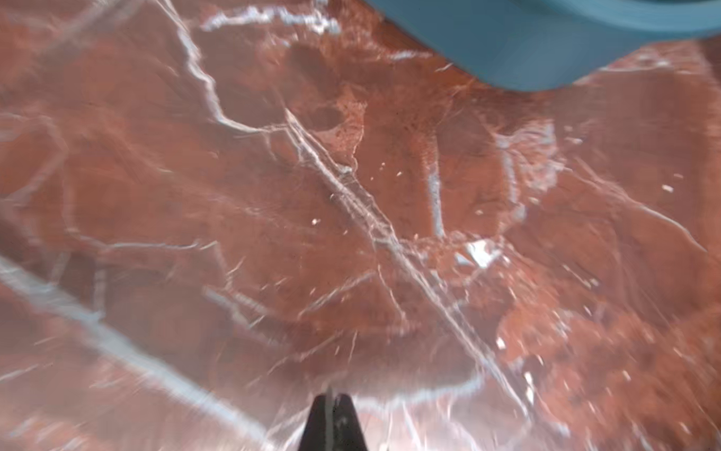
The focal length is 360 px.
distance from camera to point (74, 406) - 128 mm
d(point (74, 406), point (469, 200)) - 167 mm
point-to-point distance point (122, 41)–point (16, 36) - 43 mm
